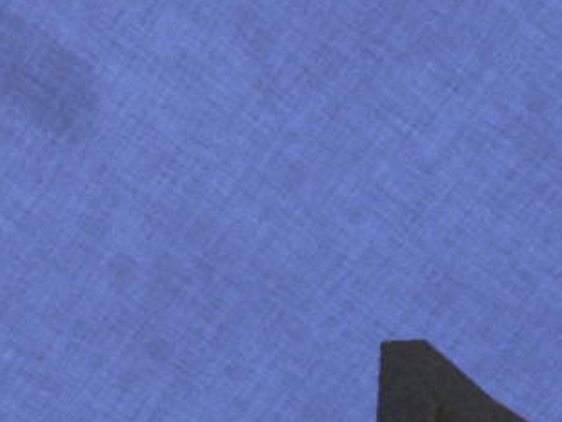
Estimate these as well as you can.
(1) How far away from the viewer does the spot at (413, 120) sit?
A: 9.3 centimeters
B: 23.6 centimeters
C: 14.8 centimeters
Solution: B
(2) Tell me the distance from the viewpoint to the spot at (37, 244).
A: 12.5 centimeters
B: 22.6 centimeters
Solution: B
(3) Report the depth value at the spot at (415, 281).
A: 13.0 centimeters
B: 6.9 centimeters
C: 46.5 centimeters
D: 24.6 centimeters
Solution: D
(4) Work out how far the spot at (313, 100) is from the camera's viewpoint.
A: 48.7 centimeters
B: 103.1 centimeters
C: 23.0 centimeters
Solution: C
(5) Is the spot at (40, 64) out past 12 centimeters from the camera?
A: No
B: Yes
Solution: B
